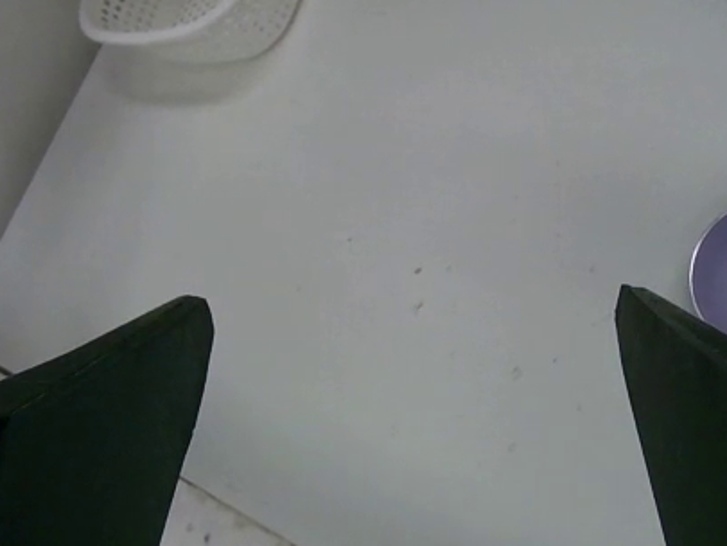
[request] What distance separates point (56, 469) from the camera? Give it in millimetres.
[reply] 97 mm.
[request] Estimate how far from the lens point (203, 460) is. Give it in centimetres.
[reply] 56.8 cm.
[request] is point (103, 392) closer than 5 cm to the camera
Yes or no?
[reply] No.
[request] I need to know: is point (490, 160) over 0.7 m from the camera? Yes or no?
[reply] No.
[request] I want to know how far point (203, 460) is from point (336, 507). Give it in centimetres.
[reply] 12.8 cm.
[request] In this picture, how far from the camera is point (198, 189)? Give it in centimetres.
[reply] 67.2 cm.
